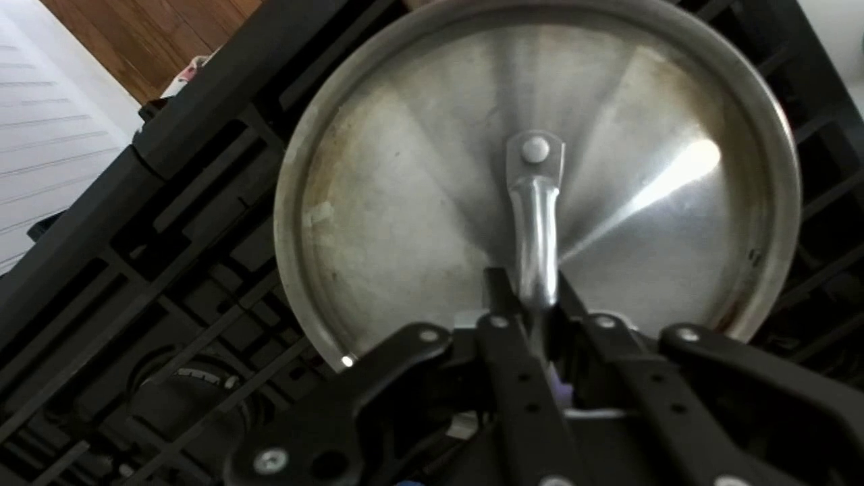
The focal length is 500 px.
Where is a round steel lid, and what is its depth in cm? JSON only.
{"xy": [607, 73], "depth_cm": 17.1}
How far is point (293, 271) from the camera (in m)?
0.20
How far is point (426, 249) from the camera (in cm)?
19.2
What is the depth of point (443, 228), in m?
0.19
